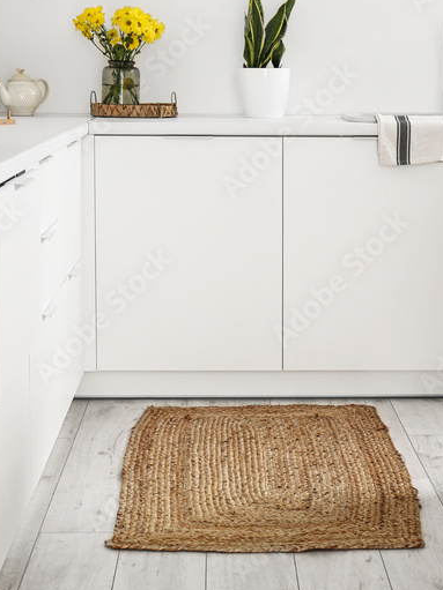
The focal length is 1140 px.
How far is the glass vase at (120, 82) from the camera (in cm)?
391.8
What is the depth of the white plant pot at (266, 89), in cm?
393.2
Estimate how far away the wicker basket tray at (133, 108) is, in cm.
382.4
